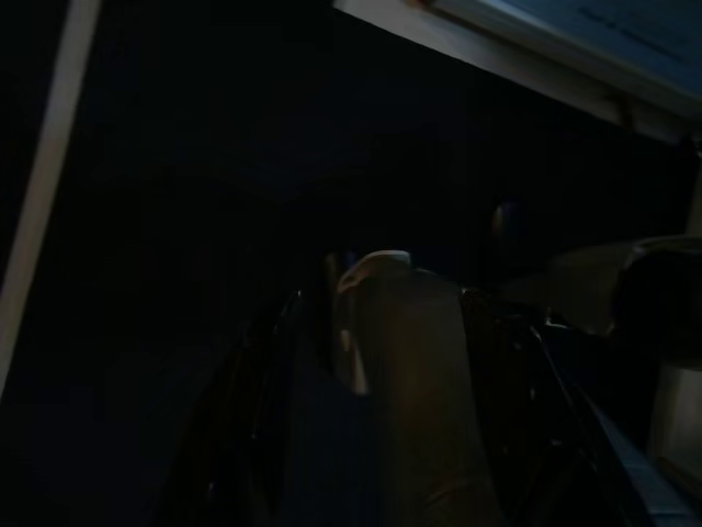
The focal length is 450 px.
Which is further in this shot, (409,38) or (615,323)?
(409,38)

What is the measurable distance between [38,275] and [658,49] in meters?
0.852

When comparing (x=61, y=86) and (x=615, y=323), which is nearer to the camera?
(x=615, y=323)

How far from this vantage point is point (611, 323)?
329 millimetres

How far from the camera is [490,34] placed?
625 millimetres

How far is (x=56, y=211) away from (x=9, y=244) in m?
0.066

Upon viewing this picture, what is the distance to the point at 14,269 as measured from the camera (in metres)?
0.536

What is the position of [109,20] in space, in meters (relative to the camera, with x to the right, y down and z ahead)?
(-0.304, -0.296, 0.545)

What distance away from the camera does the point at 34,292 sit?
0.542 meters

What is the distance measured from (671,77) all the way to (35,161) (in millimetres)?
860

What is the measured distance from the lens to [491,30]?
61.5cm

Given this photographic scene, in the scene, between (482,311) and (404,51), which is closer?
(482,311)

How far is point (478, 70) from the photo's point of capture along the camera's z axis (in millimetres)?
657

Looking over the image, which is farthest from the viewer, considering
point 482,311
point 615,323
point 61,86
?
point 61,86

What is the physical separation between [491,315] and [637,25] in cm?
64.9

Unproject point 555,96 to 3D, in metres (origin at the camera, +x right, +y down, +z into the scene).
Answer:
(0.312, -0.257, 0.692)

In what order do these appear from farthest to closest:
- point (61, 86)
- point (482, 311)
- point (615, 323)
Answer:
1. point (61, 86)
2. point (615, 323)
3. point (482, 311)

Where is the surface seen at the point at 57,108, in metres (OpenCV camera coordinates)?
(-0.363, -0.186, 0.537)

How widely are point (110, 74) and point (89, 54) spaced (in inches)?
1.24

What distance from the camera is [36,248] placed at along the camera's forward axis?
0.541 meters

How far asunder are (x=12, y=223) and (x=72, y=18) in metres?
0.259

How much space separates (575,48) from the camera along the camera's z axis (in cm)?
60.7

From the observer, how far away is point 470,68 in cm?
65.4
